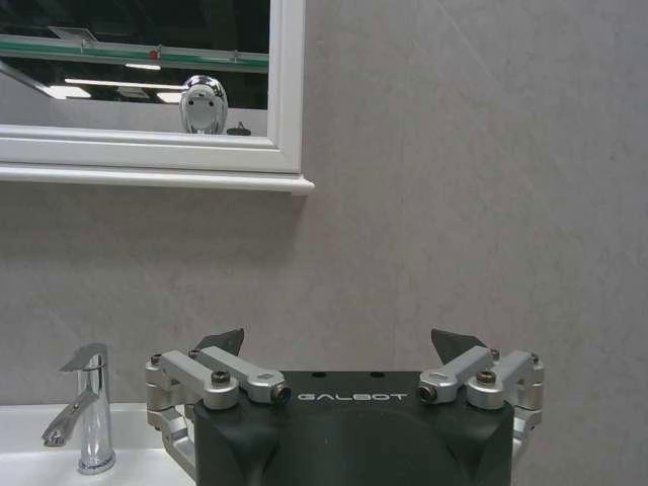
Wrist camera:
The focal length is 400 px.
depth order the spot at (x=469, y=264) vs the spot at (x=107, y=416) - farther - the spot at (x=469, y=264)
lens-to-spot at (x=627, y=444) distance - 75.9 centimeters
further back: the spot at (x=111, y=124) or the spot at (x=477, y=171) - the spot at (x=477, y=171)
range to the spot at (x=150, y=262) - 64.6 centimeters
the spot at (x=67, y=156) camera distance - 51.9 centimeters
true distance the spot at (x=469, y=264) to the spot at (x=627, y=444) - 49.6 centimeters
